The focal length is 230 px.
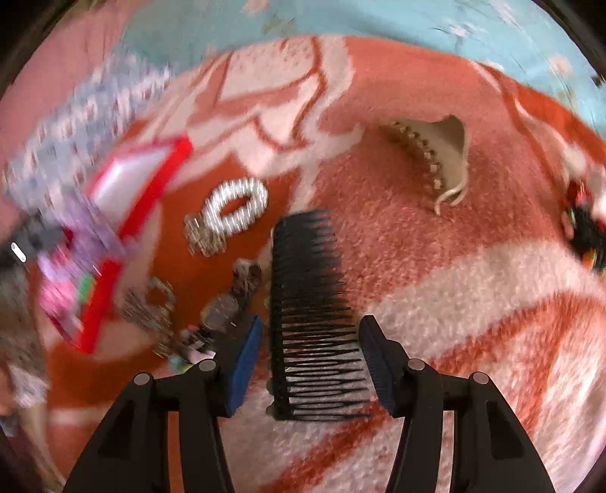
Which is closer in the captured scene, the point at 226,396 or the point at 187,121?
the point at 226,396

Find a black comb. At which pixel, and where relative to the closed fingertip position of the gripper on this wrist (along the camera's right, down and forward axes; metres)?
(309, 303), offset (0.000, -0.013, -0.003)

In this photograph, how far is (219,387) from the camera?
0.225 ft

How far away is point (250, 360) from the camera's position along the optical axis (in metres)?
0.091

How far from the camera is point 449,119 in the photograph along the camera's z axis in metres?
0.142

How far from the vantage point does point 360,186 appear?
0.583 feet

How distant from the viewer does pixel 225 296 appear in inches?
5.86

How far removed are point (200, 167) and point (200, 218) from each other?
3.34 inches

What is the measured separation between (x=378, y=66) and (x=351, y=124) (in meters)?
0.143

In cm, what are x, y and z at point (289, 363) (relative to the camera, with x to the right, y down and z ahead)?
(-0.9, 5.1, 10.8)

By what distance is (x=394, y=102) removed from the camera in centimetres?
21.9

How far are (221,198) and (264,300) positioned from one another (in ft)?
0.384

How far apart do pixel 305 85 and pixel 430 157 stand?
0.246 meters

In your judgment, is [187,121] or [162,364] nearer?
[162,364]

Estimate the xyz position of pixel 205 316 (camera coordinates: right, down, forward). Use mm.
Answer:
(-67, 37, 141)

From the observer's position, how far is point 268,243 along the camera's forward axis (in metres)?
0.175

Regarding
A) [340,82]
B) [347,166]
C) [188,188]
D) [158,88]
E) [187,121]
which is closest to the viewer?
[347,166]

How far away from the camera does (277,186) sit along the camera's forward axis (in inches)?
8.40
